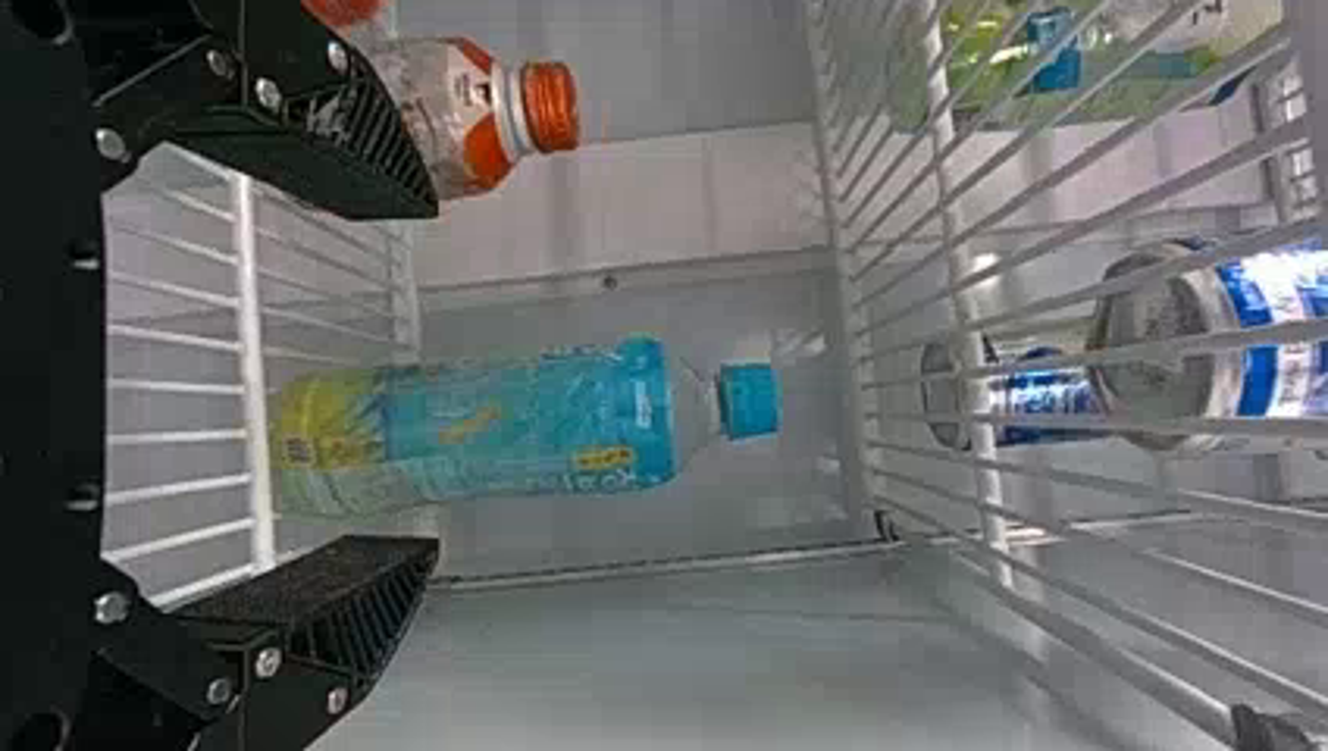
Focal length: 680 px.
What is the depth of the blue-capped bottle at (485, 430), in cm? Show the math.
Real size: about 20.3 cm
Edges: (275, 454), (779, 398)
Size in the image = sqrt((779 - 275)^2 + (454 - 398)^2) = 507 px
Depth = focal length * real size / size in the image = 680 * 20.3 / 507 = 27.2 cm
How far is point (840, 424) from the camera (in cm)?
43.4
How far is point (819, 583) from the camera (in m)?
0.339
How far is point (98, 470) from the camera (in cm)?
8.5
